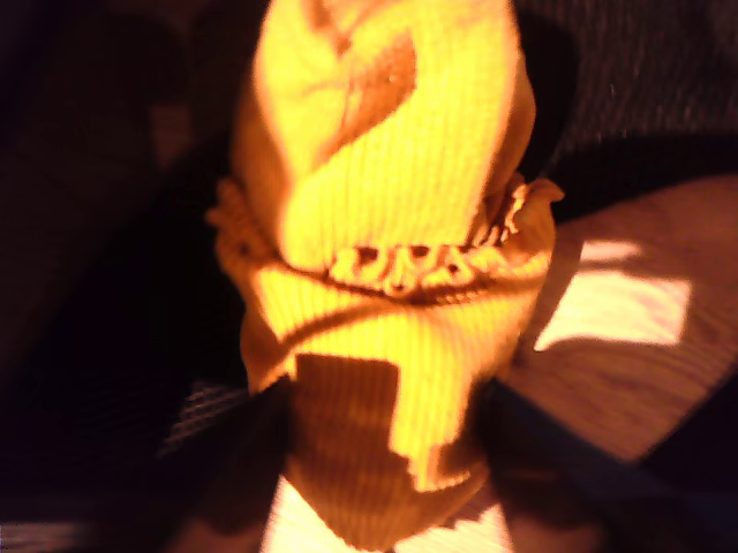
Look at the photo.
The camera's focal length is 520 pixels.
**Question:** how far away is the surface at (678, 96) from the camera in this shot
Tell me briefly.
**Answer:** From the lens, the surface at (678, 96) is about 5.4 in away.

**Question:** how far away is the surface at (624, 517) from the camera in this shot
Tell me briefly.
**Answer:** From the lens, the surface at (624, 517) is about 2.7 in away.

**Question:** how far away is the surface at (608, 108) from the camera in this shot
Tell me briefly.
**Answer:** From the lens, the surface at (608, 108) is about 5.5 in away.

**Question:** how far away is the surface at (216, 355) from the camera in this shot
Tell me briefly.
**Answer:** From the lens, the surface at (216, 355) is about 6.0 in away.

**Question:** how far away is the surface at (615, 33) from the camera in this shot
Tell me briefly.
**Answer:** From the lens, the surface at (615, 33) is about 5.4 in away.

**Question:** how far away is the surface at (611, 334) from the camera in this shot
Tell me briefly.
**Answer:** From the lens, the surface at (611, 334) is about 5.8 in away.

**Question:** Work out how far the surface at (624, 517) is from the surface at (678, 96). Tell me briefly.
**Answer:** The surface at (678, 96) lies at a distance from the surface at (624, 517) of about 4.5 in.

